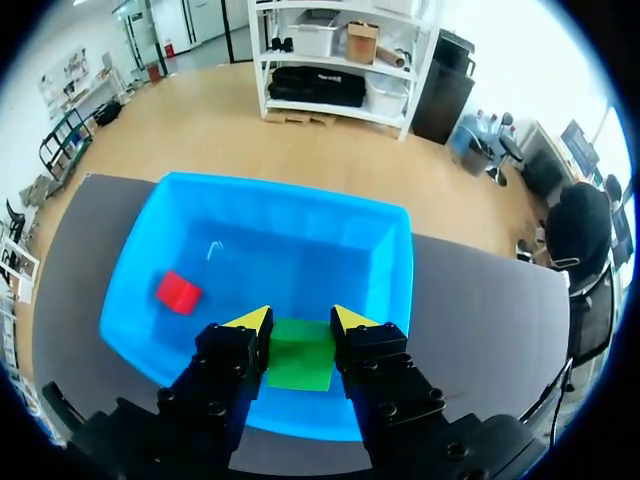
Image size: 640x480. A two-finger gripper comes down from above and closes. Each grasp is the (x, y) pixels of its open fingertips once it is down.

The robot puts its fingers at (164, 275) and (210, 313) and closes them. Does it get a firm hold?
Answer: No

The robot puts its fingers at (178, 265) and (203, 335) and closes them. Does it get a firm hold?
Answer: No

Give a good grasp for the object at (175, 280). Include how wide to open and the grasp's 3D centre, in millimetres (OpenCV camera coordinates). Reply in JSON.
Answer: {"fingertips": [[170, 317], [197, 272]], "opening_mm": 56, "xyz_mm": [-122, 61, 175]}

